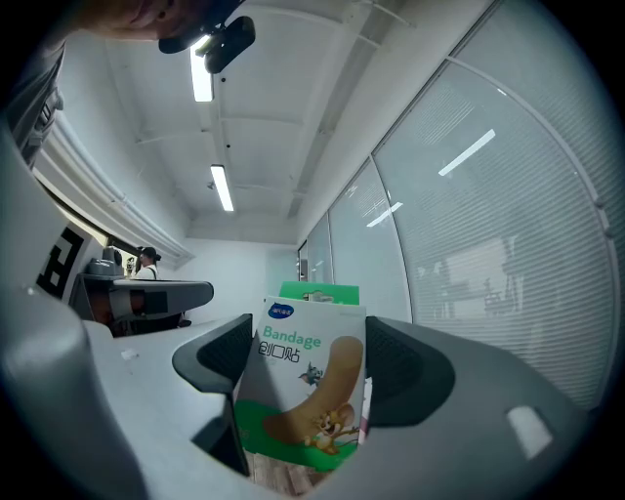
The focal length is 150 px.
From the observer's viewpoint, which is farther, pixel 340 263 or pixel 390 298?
pixel 340 263

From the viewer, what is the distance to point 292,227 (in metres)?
3.860

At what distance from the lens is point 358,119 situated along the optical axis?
1.290 metres

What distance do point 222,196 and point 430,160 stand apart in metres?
2.676

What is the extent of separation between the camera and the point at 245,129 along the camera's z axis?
1.640 m

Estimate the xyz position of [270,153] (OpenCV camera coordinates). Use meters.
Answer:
(-0.699, -1.543, 2.124)

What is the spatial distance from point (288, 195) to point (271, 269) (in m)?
1.677

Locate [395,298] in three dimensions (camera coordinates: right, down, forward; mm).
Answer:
(573, 346, 910)

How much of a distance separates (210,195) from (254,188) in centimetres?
99.3

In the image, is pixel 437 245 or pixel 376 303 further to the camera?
pixel 376 303

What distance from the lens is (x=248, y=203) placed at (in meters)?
3.292

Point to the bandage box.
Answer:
[305, 391]

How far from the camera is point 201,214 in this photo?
318.7cm

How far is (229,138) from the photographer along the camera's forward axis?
5.605 feet

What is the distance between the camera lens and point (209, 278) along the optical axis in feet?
9.208

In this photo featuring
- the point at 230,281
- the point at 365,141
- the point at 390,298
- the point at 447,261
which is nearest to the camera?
the point at 447,261

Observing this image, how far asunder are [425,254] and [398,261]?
20.2 cm

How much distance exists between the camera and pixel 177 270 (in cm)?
262.0
